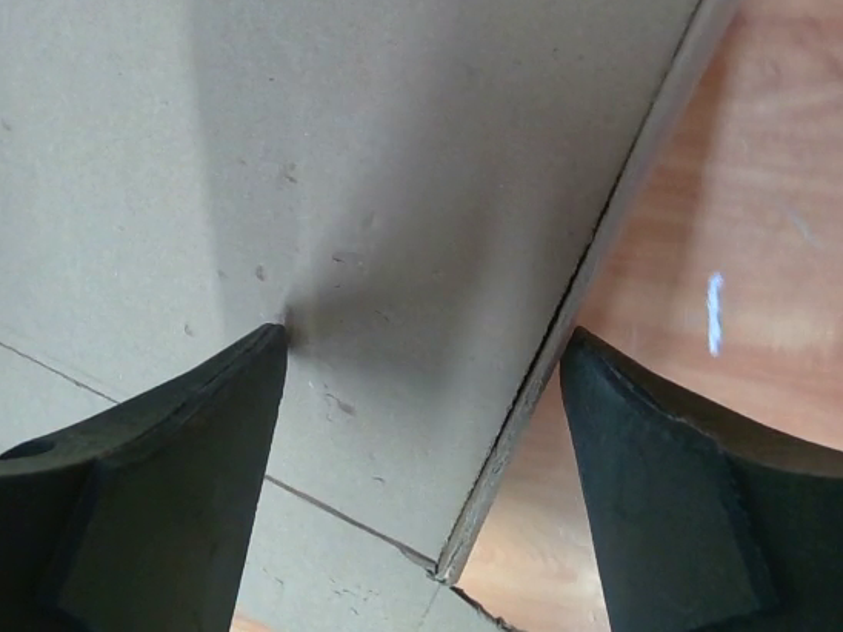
<question>Horizontal alignment with the white strip at column 716, row 282 requires moving which way, left or right? Return JSON.</question>
<answer>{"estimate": "right"}</answer>
